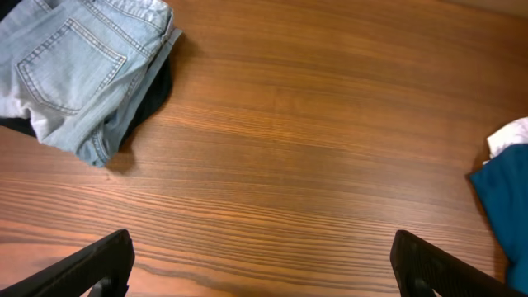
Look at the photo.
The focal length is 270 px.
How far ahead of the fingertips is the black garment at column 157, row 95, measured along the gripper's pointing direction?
37.6 centimeters
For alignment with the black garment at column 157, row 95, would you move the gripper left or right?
left
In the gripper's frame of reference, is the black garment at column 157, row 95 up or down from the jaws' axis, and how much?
down: 4.5 centimeters
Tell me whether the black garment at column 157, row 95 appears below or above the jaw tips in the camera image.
above
